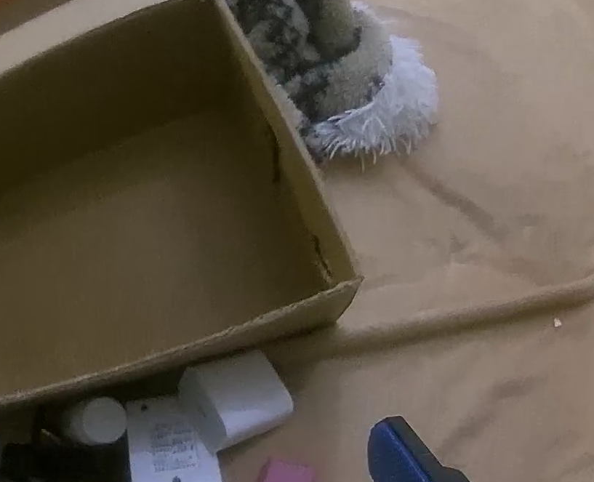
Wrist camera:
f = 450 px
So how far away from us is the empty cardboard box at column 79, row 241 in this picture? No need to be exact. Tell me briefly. 276 millimeters.
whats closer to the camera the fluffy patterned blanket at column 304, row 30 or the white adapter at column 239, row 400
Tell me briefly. the white adapter
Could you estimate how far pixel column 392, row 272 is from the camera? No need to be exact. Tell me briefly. 267 millimeters or so.
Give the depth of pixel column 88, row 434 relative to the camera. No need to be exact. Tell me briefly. Maybe 191 millimeters.
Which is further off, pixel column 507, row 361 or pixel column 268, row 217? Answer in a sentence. Pixel column 268, row 217 is more distant.
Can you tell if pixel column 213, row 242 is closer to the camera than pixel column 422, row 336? no
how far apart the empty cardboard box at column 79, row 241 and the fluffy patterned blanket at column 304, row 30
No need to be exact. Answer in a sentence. I get 249 millimeters.
